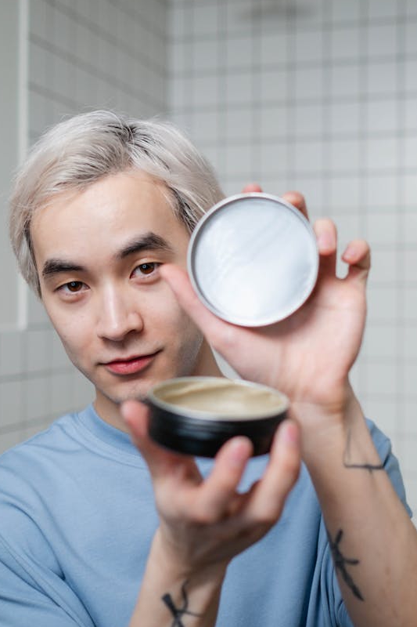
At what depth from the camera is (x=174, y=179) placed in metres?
1.05

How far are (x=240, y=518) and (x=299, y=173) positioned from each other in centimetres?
247

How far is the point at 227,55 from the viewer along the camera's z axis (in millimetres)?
3050

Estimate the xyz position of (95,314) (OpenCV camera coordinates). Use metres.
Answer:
(-0.13, 0.00, 0.97)

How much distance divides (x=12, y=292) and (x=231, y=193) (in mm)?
1048

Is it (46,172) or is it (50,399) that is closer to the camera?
(46,172)

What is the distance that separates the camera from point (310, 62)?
116 inches

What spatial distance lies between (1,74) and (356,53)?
1313mm

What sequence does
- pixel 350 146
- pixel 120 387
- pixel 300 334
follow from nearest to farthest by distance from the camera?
1. pixel 300 334
2. pixel 120 387
3. pixel 350 146

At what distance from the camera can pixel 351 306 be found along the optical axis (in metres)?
0.81

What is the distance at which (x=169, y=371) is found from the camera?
3.24 feet

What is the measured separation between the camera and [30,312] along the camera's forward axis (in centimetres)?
229

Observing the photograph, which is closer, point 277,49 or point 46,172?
point 46,172

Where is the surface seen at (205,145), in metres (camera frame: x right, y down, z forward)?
(-0.01, -0.63, 3.11)

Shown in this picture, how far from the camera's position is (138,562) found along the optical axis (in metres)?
1.00

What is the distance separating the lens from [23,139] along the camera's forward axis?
2.25 metres

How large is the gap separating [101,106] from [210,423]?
218cm

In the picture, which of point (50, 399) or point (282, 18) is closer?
point (50, 399)

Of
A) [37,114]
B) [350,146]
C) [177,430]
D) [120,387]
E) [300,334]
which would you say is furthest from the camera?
[350,146]

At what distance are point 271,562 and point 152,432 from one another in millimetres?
459

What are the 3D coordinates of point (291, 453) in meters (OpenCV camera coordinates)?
(0.06, 0.10, 0.61)

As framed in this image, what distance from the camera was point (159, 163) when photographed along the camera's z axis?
1.05 metres

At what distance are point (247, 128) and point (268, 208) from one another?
7.58 ft
